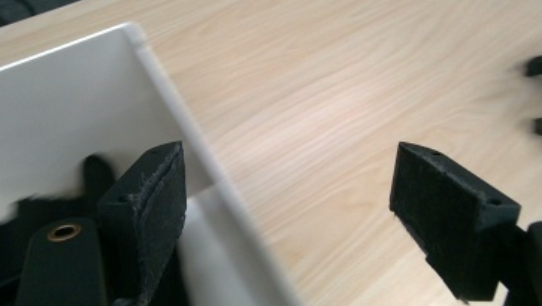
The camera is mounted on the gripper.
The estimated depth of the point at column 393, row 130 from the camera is 13 in.
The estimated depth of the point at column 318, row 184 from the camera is 12 in.
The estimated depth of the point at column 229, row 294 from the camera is 10 in.
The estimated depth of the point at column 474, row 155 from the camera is 13 in.
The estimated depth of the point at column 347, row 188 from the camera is 12 in.
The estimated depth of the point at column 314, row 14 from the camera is 15 in.
